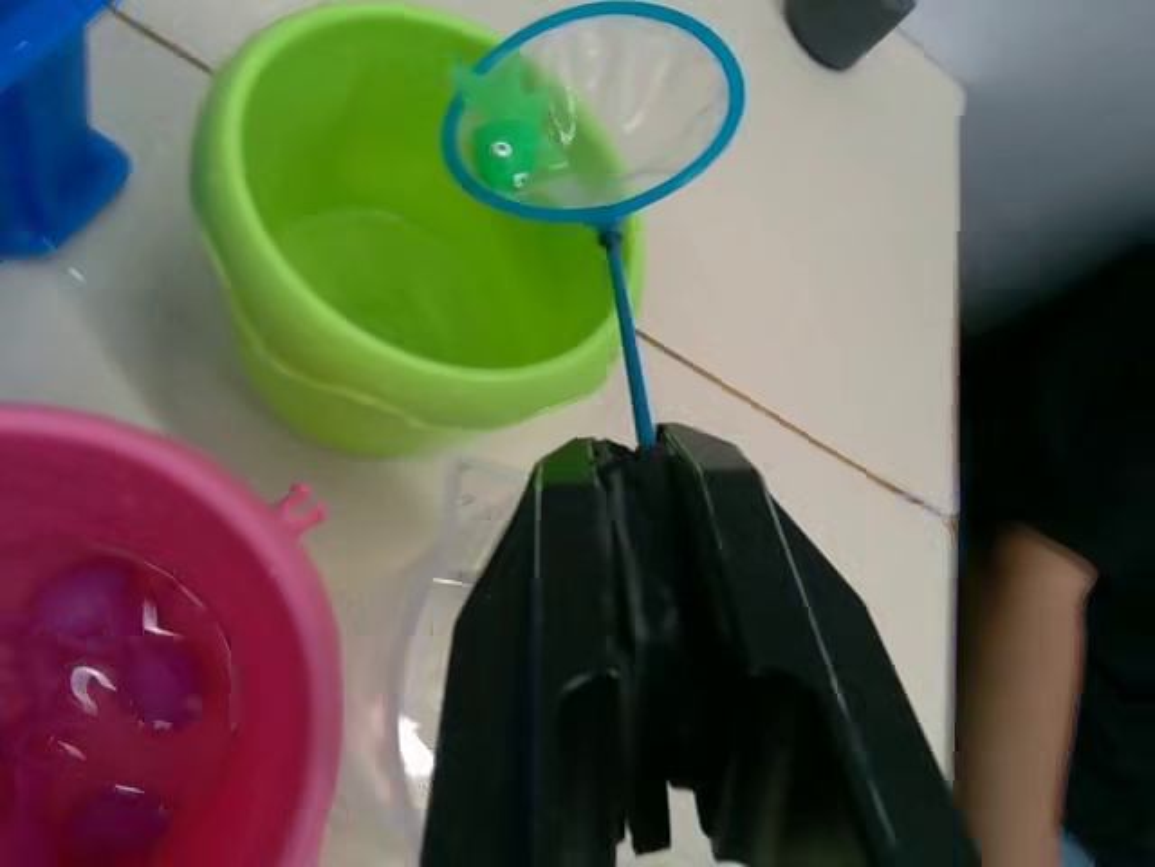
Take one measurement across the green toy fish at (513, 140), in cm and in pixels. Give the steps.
True span ≈ 3.1 cm
Edges: (496, 69), (525, 189)
Span in pixels = √((525 − 496)² + (189 − 69)²) = 123 px
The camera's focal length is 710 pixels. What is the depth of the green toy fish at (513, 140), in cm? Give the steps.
Distance from the camera = focal length × true span ÷ span in pixels = 710 × 3.1 ÷ 123 = 17.9 cm
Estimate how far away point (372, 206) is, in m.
0.240
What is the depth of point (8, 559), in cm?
15.5
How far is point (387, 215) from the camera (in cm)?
24.3
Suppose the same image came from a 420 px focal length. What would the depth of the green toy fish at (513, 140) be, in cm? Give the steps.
Distance from the camera = focal length × true span ÷ span in pixels = 420 × 3.1 ÷ 123 = 10.6 cm
